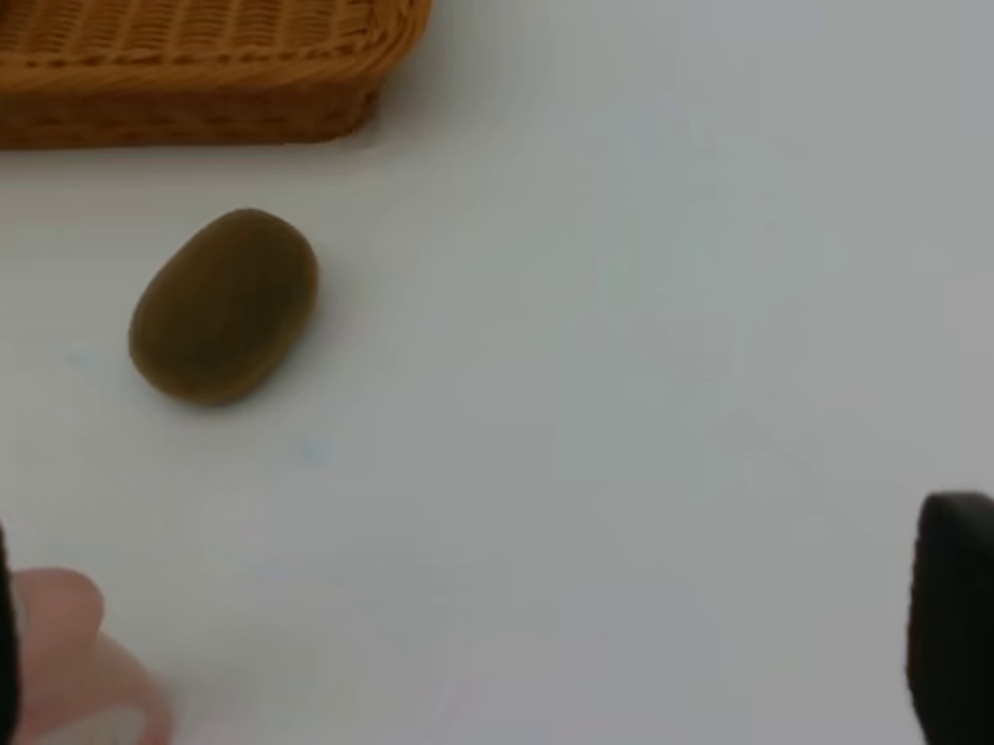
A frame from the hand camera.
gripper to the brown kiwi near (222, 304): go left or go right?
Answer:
left
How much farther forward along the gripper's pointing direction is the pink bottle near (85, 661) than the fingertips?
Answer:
~17.9 centimeters
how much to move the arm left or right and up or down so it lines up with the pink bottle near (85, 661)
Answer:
left: 8.8 centimeters, down: 16.3 centimeters
